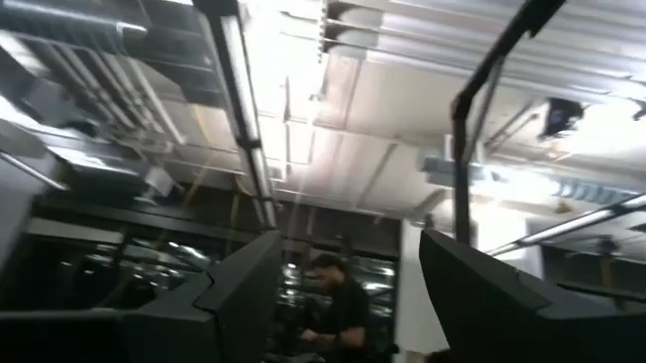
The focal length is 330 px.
Is pixel x=378, y=225 nearer to the point the photo was taken from than pixel x=482, y=340? Answer in JSON.
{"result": false}

Is pixel x=49, y=123 nearer to the point the photo was taken from than pixel x=409, y=232? Answer in JSON.
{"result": true}

Estimate the distance from the camera to pixel x=597, y=266. Use metres. Answer in JSON.
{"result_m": 4.6}

How much distance separates the camera from pixel x=229, y=222 in metres? Answer in JSON.
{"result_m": 5.2}

depth of pixel x=203, y=200
Use metres. Answer in JSON.
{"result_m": 5.3}

